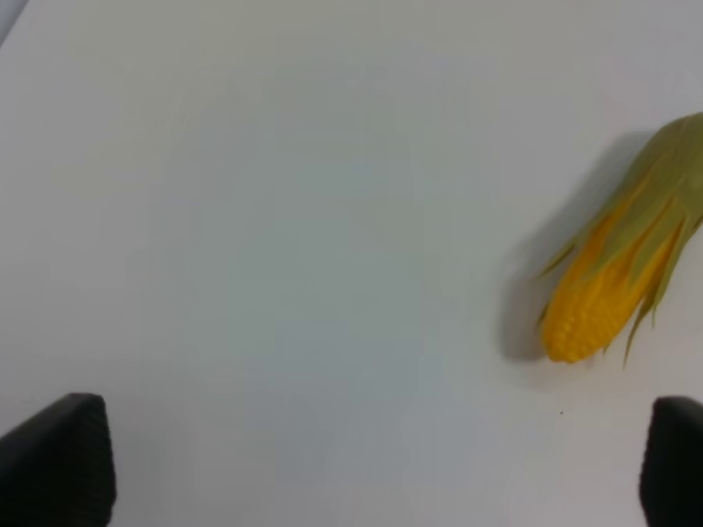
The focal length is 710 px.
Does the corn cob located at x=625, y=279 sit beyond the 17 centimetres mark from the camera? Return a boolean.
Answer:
true
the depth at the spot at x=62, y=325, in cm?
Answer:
~37.7 centimetres
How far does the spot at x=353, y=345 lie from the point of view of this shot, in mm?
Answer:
~373 millimetres
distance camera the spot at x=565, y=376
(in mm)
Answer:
~370 millimetres
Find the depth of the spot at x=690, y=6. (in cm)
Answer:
~47.9 centimetres
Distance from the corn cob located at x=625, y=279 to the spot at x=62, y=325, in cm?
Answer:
~28.3 centimetres
